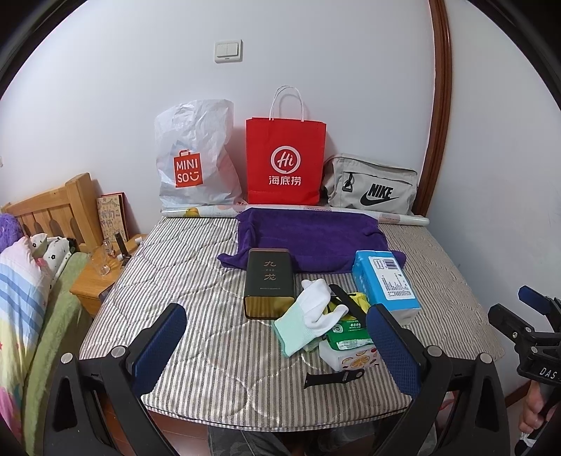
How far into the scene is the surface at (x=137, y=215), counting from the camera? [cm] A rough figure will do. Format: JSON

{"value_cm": 80}

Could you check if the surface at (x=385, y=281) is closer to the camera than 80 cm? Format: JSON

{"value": true}

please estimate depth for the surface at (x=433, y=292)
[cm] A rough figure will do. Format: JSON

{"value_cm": 40}

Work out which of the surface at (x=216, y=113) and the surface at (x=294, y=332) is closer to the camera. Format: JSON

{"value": "surface at (x=294, y=332)"}

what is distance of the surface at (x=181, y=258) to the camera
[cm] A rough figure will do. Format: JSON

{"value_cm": 47}

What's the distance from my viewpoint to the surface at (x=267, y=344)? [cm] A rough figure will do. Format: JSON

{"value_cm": 32}

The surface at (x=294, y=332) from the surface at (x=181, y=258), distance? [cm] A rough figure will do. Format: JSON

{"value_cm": 32}

